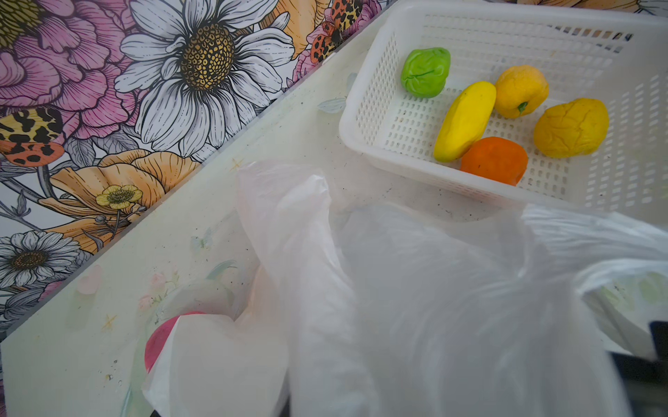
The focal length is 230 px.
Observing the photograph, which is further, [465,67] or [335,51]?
[335,51]

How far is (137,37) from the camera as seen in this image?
1.034ft

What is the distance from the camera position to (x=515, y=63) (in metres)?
0.350

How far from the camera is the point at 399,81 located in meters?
0.423

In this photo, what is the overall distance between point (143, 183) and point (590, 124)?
70.0cm

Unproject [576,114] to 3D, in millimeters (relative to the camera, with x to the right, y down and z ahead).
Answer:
(315, -101, 293)

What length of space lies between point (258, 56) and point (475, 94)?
1.217ft

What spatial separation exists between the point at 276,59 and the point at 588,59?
481 mm

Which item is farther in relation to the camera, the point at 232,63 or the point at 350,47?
the point at 350,47

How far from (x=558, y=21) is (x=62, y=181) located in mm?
747

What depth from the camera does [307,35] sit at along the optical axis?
0.470m

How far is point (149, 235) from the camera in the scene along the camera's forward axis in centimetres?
44.5

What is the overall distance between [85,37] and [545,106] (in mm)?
648

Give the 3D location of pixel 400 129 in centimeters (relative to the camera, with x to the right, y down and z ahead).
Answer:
(13.1, -11.5, 40.8)

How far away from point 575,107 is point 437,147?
163mm

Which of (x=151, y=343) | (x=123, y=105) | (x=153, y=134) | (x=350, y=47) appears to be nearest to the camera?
(x=151, y=343)

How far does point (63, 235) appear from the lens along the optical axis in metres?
0.422

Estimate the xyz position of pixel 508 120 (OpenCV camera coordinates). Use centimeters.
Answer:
(29.2, -12.0, 37.4)

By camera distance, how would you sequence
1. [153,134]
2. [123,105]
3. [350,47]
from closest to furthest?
[123,105] → [153,134] → [350,47]

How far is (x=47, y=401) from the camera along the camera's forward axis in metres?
0.375

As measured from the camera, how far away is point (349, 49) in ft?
1.647

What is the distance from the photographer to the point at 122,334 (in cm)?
38.8

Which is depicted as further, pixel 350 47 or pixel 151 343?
pixel 350 47
